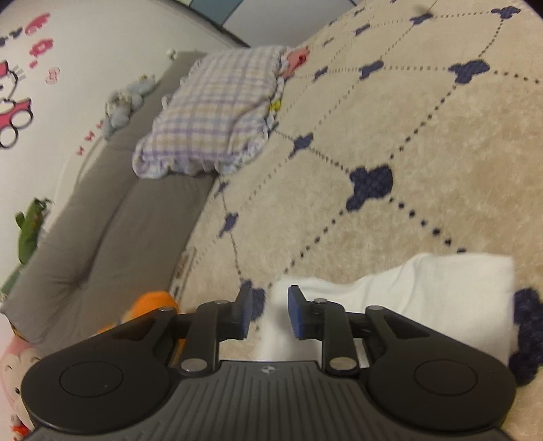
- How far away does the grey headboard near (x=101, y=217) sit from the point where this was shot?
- 23.7 inches
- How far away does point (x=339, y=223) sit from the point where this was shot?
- 10.0 inches
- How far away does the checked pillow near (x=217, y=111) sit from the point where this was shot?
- 25.7 inches
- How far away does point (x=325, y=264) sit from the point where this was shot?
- 9.6 inches
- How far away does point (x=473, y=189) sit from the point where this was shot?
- 5.7 inches
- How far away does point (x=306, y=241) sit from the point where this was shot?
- 11.2 inches
